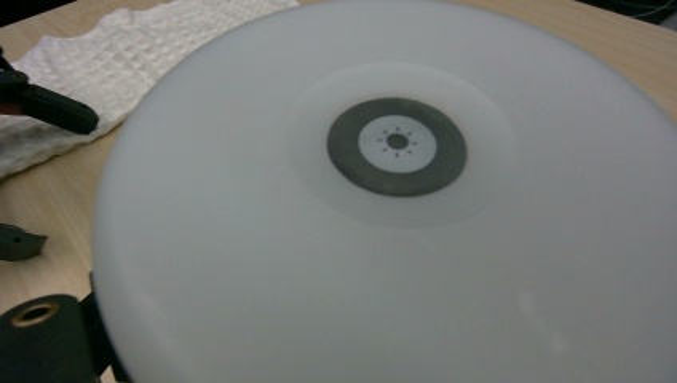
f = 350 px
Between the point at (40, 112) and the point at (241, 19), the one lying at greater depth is the point at (241, 19).
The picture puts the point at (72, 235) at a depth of 21 cm.
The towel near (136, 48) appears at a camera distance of 32 cm.
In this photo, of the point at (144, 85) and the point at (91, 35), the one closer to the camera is the point at (144, 85).
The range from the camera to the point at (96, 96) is 28 cm.
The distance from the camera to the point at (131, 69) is 30 cm.
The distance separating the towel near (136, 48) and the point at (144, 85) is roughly 6 cm.
